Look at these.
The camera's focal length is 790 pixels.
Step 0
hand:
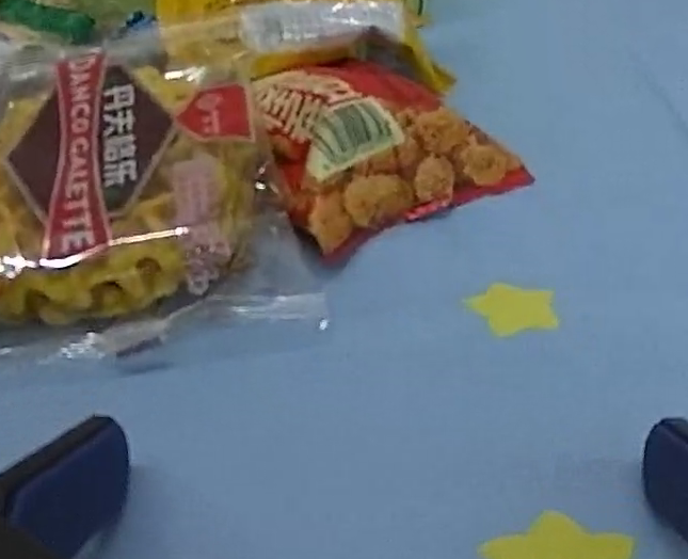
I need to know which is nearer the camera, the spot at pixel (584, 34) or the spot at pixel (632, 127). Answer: spot at pixel (632, 127)
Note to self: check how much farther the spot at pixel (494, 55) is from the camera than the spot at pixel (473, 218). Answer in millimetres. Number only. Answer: 116
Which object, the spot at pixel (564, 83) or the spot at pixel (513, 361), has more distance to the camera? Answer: spot at pixel (564, 83)
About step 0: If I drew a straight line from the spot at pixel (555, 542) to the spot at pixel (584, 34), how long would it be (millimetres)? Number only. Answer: 300
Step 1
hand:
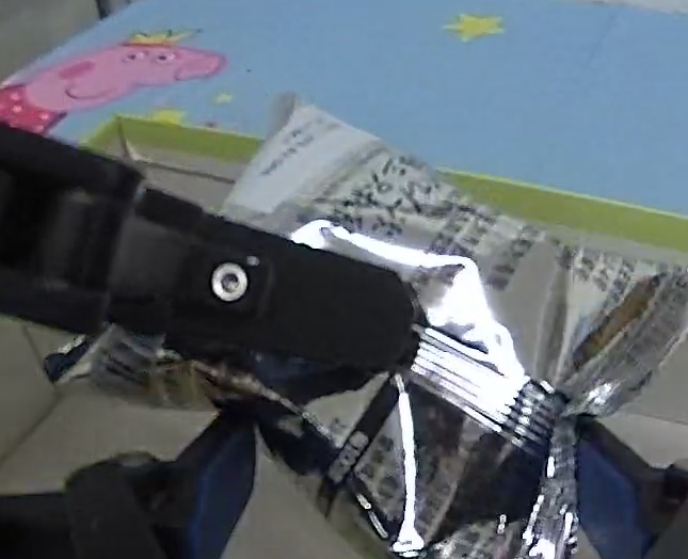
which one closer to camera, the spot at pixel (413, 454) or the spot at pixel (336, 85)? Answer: spot at pixel (413, 454)
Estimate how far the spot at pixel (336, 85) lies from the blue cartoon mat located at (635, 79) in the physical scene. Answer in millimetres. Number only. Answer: 196
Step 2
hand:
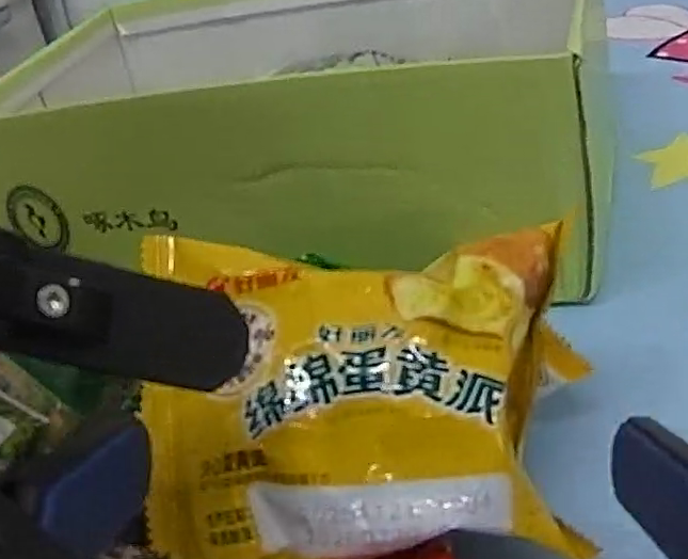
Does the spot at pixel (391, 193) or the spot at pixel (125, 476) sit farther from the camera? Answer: spot at pixel (391, 193)
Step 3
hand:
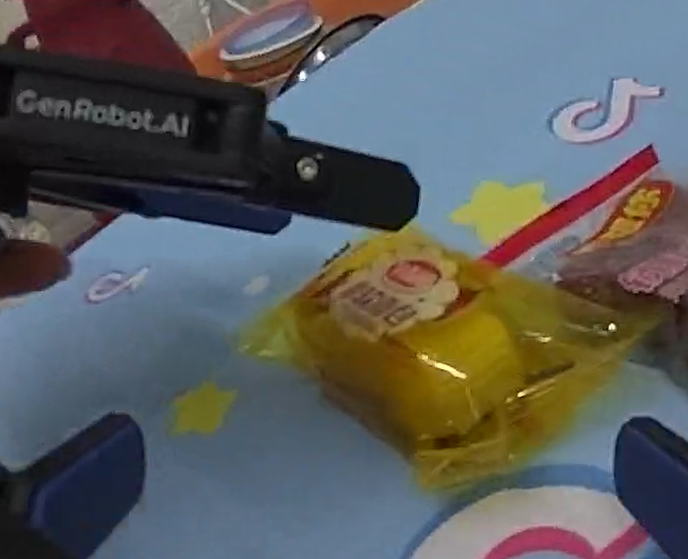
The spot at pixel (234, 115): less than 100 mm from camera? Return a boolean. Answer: false
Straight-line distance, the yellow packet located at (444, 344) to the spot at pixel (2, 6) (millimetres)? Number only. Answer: 905
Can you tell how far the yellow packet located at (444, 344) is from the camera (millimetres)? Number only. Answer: 194
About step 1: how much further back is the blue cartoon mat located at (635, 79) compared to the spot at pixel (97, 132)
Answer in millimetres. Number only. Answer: 175
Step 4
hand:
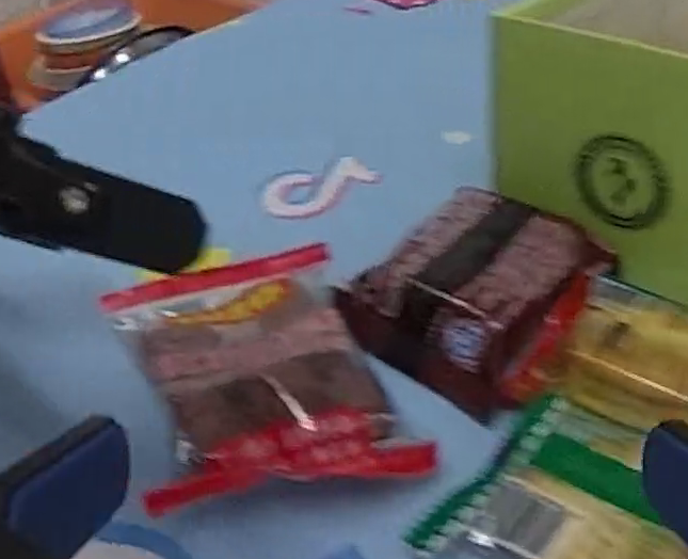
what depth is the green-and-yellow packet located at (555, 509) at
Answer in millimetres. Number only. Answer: 184
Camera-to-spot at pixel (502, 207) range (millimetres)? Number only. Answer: 274
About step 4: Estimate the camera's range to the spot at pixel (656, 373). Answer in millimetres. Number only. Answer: 213
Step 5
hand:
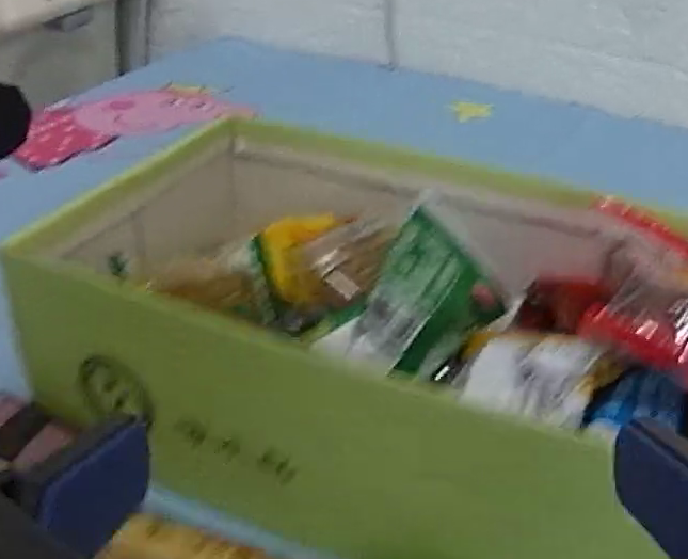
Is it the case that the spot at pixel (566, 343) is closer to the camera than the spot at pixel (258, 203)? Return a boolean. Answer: true
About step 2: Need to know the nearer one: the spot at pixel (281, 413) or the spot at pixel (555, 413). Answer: spot at pixel (281, 413)
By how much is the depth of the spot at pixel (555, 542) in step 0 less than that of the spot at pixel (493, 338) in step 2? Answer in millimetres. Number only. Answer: 30
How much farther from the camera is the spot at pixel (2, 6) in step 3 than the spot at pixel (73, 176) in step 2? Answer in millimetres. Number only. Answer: 583
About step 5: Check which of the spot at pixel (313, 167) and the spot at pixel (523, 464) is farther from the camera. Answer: spot at pixel (313, 167)
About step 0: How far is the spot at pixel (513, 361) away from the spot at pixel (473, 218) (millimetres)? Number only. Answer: 64
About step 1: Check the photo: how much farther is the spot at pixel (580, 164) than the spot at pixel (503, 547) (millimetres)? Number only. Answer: 281
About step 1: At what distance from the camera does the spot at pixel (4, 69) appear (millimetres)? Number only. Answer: 732
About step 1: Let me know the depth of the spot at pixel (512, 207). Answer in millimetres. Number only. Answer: 247
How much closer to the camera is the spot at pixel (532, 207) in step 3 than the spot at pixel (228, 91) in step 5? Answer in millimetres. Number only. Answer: 420
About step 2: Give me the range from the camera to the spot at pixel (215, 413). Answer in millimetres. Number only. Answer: 178
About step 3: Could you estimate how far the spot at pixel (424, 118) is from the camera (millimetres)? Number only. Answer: 381
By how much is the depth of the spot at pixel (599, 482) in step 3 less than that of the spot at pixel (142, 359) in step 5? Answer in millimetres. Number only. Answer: 78
